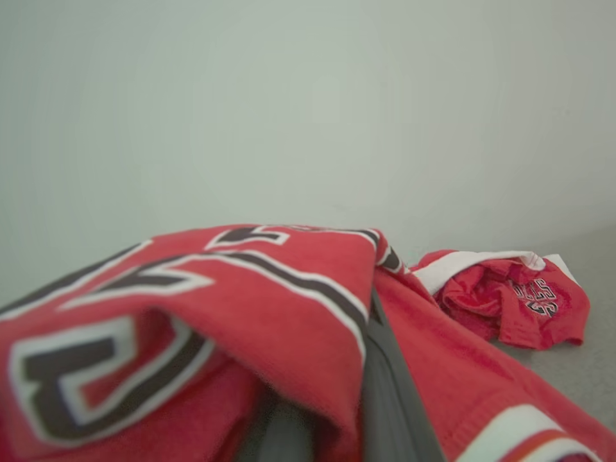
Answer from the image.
- Determine whether the surface at [563, 191] is located at a distance greater than 100 centimeters from the camera. Yes or no?
= No
- Who's farther from the camera here, the surface at [423, 105] or the surface at [564, 324]?
= surface at [423, 105]
- What's the 3D distance the surface at [564, 324] to the surface at [563, 344]? [cm] Leave out the unit.
= 2.0
